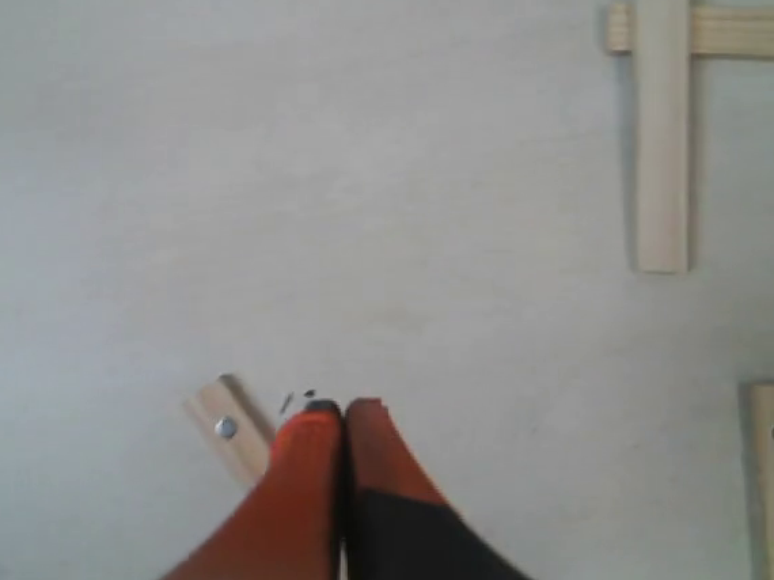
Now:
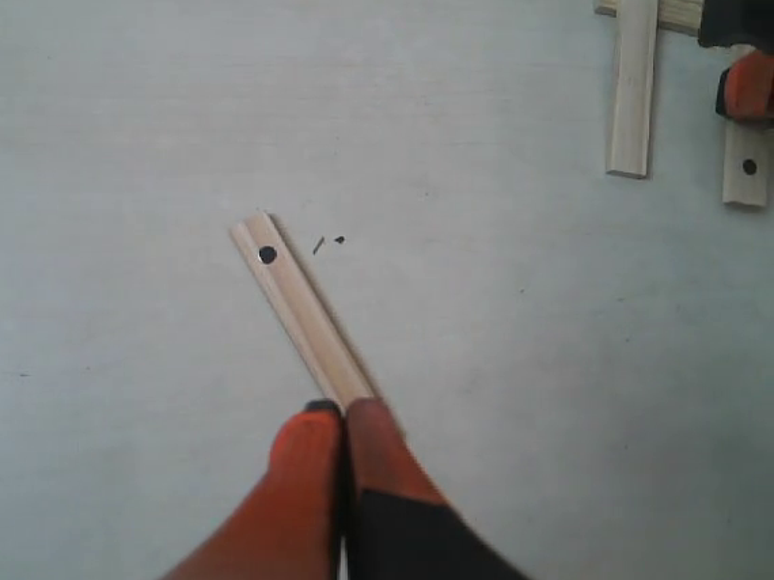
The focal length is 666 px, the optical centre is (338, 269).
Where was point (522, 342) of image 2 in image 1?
[531, 495]
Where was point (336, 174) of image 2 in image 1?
[296, 320]
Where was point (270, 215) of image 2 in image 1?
[228, 378]
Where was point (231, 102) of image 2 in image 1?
[172, 253]
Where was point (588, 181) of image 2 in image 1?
[608, 284]
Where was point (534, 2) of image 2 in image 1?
[527, 57]
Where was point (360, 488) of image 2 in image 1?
on the gripper
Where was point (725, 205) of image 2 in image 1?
out of view
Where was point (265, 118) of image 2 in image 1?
[211, 266]
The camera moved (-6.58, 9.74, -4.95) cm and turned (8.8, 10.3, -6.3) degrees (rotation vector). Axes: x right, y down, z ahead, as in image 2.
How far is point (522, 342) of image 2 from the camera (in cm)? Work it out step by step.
Match in image 1: (531, 495)
Lens distortion: small
Corrected for the turn = (531, 495) rotated by (-8.8, -10.3, 6.3) degrees = (383, 621)
Shift in y = 621 − 342 = 279 px
Pixels from centre = 621 − 269 = 352 px
Depth = (focal length × move down − pixels from centre × move ahead) ÷ shift = (666 × 9.74 − 352 × (-4.95)) ÷ 279 = (6486.84 − (-1742.4)) ÷ 279 = 8229.24 ÷ 279 = 29.5 cm
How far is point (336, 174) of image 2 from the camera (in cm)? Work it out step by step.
Match in image 1: (296, 320)
Lens distortion: small
Corrected for the turn = (296, 320) rotated by (-8.8, -10.3, 6.3) degrees = (159, 416)
Shift in y = 416 − 174 = 242 px
Pixels from centre = 416 − 269 = 147 px
Depth = (focal length × move down − pixels from centre × move ahead) ÷ shift = (666 × 9.74 − 147 × (-4.95)) ÷ 242 = (6486.84 − (-727.65)) ÷ 242 = 7214.49 ÷ 242 = 29.8 cm
